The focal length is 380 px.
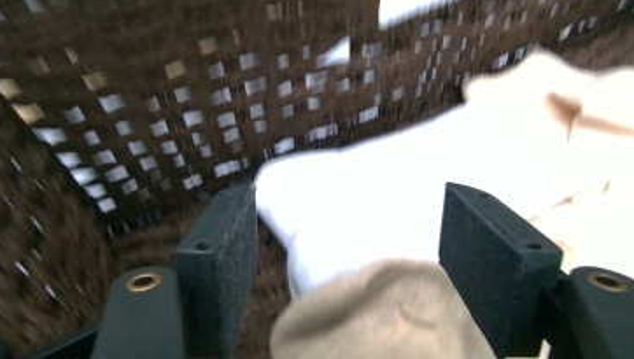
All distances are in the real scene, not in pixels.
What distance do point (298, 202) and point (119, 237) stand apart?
8.7cm

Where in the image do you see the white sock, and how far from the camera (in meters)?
(359, 209), 0.152 meters

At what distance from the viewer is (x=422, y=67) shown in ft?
0.66

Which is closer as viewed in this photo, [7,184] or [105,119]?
[7,184]

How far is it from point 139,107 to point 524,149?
0.17 meters

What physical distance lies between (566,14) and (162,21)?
228mm

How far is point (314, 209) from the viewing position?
15.3 centimetres

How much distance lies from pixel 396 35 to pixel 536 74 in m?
0.10

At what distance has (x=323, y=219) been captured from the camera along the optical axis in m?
0.15

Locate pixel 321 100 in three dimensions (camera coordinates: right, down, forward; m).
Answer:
(0.002, -0.038, 0.184)

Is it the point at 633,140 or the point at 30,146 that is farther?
the point at 633,140

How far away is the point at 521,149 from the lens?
0.19 meters

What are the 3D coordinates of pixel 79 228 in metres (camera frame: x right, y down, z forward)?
(-0.088, 0.018, 0.137)

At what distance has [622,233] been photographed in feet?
0.56

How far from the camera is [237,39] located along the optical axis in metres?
0.14

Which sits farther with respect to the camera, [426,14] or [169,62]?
[426,14]

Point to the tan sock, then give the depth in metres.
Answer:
[394,340], 0.118 metres

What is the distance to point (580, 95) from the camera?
0.19m

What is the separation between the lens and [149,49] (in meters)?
0.13
